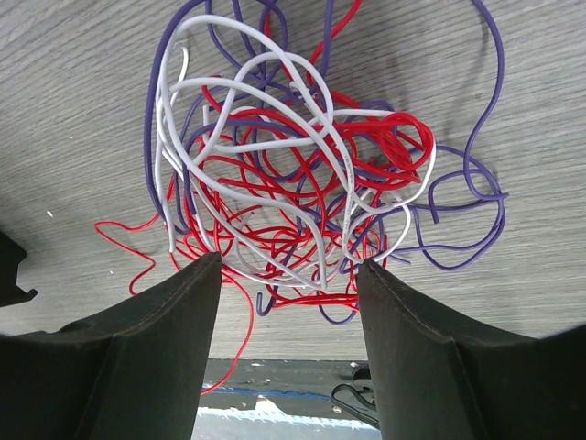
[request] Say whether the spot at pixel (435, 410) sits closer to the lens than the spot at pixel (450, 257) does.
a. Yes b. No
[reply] a
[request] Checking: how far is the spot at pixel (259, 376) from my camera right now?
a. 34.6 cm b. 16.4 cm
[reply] a
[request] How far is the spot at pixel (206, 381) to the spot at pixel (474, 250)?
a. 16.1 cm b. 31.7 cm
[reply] b
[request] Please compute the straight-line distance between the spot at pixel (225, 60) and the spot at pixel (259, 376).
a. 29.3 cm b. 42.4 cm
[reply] a
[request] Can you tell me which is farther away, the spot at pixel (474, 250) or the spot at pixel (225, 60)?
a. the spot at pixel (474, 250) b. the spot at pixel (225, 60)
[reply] a
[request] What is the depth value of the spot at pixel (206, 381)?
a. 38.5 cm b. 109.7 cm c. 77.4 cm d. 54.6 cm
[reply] a
